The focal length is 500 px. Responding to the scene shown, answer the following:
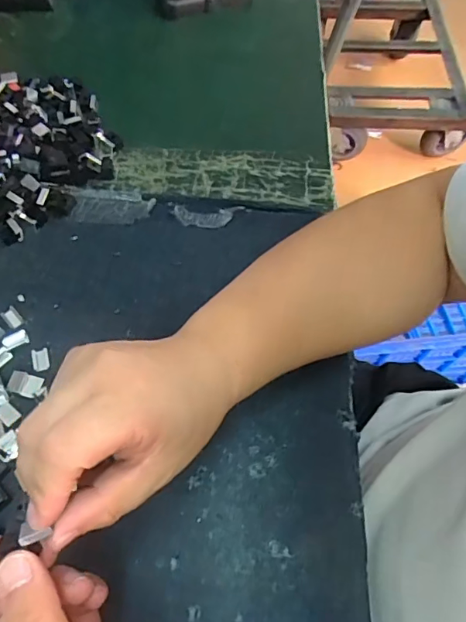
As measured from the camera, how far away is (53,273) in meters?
0.399

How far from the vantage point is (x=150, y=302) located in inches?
15.28

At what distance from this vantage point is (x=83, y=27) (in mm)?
571

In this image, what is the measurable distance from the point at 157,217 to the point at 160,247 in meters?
0.034

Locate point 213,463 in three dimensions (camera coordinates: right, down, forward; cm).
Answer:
(-1.6, 10.3, 33.7)

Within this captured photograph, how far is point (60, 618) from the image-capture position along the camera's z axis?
0.206m

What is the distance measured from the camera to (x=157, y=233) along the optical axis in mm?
429

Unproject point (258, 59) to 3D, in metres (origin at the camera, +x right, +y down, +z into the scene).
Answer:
(0.025, -0.282, 0.570)

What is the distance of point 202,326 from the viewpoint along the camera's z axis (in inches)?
12.16

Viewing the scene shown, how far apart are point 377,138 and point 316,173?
1178mm

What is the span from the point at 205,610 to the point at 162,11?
594 mm

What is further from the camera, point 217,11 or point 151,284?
point 217,11

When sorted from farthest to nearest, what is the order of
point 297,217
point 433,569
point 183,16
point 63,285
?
point 183,16, point 297,217, point 63,285, point 433,569

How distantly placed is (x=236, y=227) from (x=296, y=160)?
0.331 feet

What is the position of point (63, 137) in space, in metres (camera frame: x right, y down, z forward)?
(-0.158, -0.159, 0.447)

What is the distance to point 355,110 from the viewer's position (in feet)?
4.443

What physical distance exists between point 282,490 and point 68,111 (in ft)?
1.303

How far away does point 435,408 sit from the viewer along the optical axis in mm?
485

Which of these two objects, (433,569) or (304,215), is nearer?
(433,569)

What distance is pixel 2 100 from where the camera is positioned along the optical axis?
0.471 meters

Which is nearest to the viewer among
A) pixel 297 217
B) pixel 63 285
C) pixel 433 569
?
pixel 433 569

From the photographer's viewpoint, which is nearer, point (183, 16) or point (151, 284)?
point (151, 284)

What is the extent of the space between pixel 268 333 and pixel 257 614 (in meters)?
0.166
